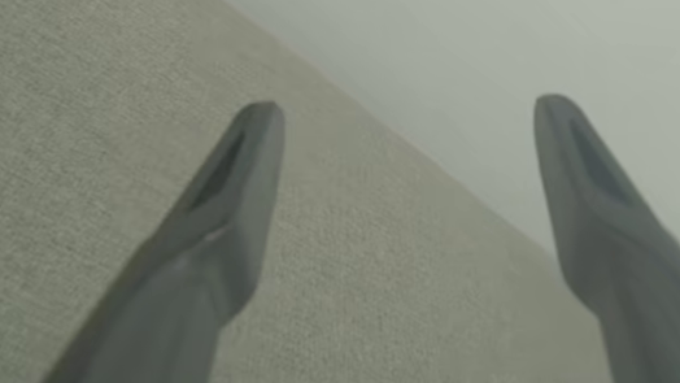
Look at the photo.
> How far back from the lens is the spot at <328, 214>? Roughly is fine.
36 centimeters
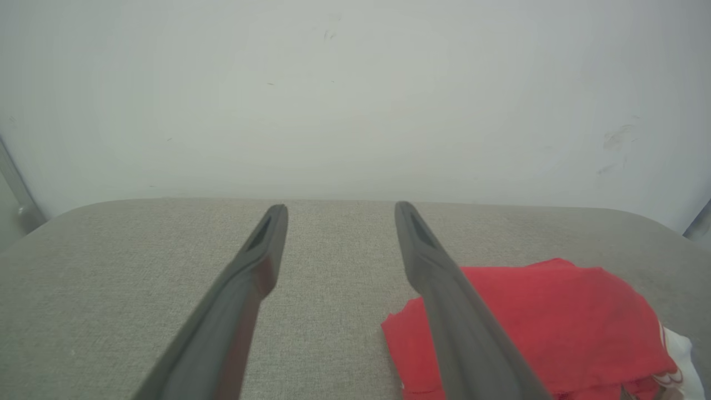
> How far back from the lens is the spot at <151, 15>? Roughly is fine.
45 centimeters
